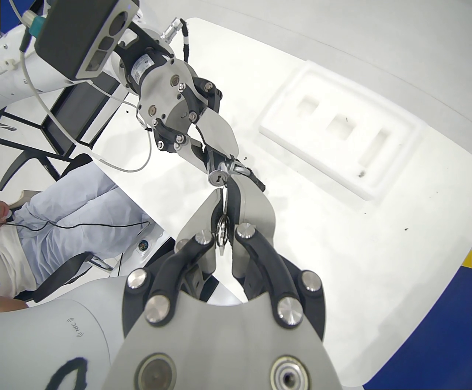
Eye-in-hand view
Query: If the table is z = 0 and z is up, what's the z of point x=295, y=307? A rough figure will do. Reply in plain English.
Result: Relative to the table, the height of point x=295, y=307 is 39cm.
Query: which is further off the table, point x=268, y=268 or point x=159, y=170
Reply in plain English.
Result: Of point x=268, y=268 and point x=159, y=170, point x=268, y=268 is higher.
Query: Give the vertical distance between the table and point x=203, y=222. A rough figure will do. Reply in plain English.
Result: Relative to the table, the height of point x=203, y=222 is 36cm.
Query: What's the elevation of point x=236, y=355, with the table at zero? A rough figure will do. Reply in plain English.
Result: Relative to the table, the height of point x=236, y=355 is 40cm.
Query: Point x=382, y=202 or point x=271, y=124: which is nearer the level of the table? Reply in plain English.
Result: Of point x=382, y=202 and point x=271, y=124, point x=382, y=202 is lower.
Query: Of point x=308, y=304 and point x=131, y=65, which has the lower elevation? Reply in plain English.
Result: Of point x=308, y=304 and point x=131, y=65, point x=131, y=65 is lower.
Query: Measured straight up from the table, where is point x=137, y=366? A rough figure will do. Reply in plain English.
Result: Relative to the table, the height of point x=137, y=366 is 41cm.
